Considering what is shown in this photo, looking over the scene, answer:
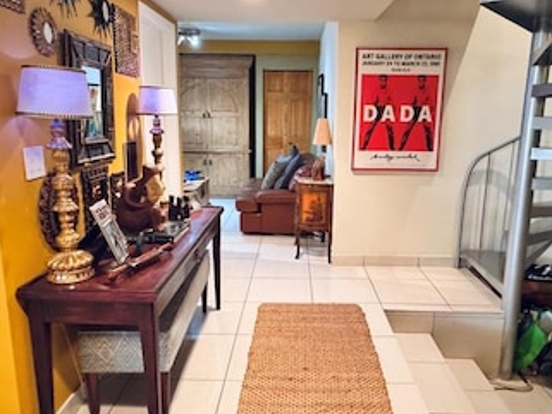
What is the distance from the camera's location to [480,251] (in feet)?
12.4

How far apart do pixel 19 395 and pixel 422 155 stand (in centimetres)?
334

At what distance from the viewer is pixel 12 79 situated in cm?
159

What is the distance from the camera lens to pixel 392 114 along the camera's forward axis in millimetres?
3681

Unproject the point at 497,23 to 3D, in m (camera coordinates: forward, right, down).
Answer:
(3.48, 1.91, -1.58)

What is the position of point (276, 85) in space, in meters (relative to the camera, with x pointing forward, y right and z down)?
(6.68, 0.02, -1.99)

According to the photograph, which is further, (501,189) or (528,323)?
(501,189)

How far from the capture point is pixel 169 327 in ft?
6.08

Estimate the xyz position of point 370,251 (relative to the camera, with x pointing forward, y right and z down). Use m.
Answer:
(3.93, 0.91, 0.42)

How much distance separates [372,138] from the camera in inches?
146

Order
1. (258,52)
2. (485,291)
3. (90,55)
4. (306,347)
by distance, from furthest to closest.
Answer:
1. (258,52)
2. (485,291)
3. (306,347)
4. (90,55)

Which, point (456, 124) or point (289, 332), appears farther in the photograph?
point (456, 124)

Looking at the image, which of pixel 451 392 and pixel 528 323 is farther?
pixel 528 323

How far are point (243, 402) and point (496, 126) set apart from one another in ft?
10.3

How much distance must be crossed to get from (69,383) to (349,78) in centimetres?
308

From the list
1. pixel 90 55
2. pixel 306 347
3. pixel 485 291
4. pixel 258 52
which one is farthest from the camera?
pixel 258 52

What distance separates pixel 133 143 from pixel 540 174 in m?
3.46

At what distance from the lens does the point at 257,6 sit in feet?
10.7

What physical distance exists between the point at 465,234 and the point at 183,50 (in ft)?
16.7

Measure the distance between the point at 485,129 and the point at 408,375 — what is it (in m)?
2.43

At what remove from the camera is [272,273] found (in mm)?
3752

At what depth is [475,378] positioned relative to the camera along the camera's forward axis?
2704mm

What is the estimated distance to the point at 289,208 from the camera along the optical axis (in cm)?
478
